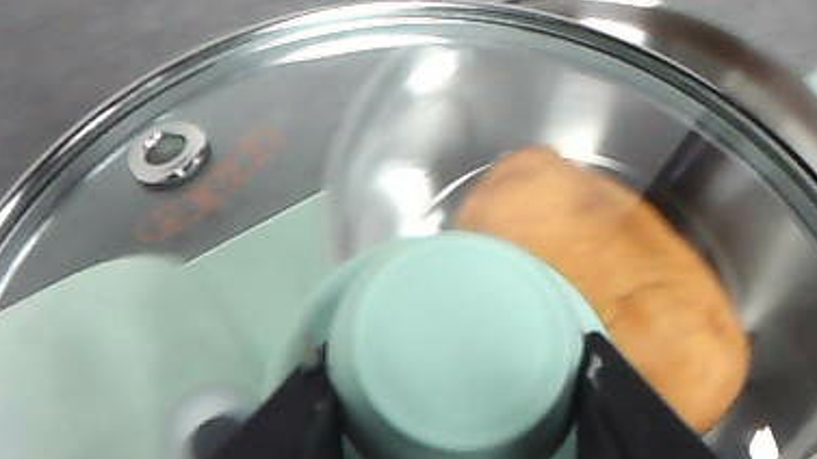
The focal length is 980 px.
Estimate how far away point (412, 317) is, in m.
0.11
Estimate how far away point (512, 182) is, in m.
0.18
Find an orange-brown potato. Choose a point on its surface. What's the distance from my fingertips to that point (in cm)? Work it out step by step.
Where the fingertips would meet: pixel (466, 373), depth ≈ 12.3 cm
Orange-brown potato: pixel (662, 299), depth ≈ 18.0 cm
Ahead = object depth - fingertip depth = 18.0 - 12.3 = 5.7 cm
Right of the fingertips ≈ 3.6 cm
Down from the fingertips ≈ 0.0 cm
Distance = √(ahead² + right² + down²) = √(5.7² + 3.6² + 0.0²) = 6.7 cm
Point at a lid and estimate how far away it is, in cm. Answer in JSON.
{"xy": [382, 180], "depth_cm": 18.0}
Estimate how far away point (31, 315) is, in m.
0.16
